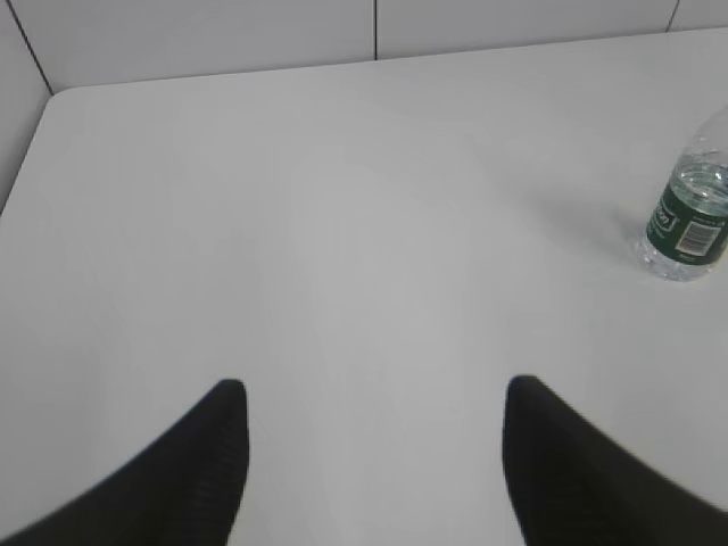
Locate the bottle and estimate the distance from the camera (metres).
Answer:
(687, 215), 0.419 metres

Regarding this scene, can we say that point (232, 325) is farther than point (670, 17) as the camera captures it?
No

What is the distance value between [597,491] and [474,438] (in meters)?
0.296

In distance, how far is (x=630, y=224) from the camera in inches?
19.33

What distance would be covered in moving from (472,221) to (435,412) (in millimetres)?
189

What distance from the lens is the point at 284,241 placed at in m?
0.483

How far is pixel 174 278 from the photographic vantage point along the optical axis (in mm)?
458

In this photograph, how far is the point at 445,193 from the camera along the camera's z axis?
0.522 m

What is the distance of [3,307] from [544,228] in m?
0.447

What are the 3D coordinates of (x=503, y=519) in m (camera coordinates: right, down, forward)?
(0.080, 0.153, 0.326)

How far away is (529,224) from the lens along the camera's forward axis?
0.493 m

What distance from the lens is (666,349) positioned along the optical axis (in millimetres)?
403

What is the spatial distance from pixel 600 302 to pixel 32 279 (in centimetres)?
45.4

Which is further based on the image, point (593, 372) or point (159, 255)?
point (159, 255)

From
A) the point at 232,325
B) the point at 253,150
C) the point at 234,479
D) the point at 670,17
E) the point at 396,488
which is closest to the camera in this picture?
the point at 234,479

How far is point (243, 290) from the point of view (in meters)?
0.447

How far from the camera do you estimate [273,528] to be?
32.6 centimetres

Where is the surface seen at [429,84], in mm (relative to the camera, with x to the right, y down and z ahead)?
(76, -197, 651)
